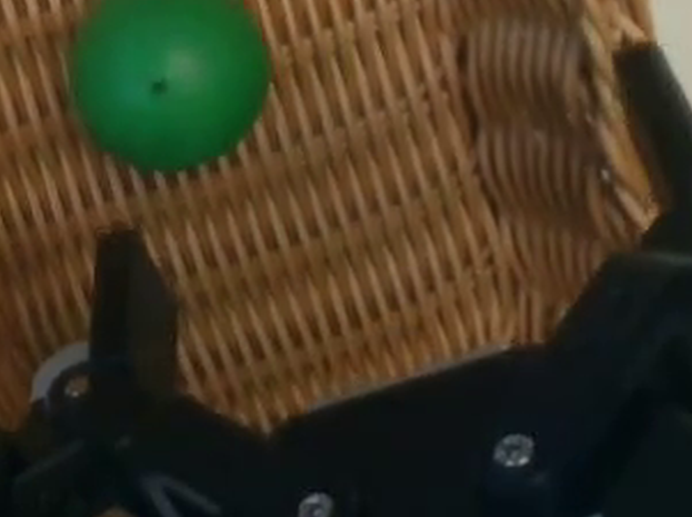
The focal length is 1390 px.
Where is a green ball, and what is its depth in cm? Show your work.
Position in the image: (168, 65)
Endpoints: (73, 103), (263, 40)
Size in the image = sqrt((263 - 73)**2 + (103 - 40)**2) = 200 px
Actual size ~ 4.6 cm
Distance from the camera = focal length * actual size / size in the image = 1390 * 4.6 / 200 = 32.0 cm
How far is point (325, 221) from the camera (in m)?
0.359
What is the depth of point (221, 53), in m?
0.312
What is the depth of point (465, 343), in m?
0.379
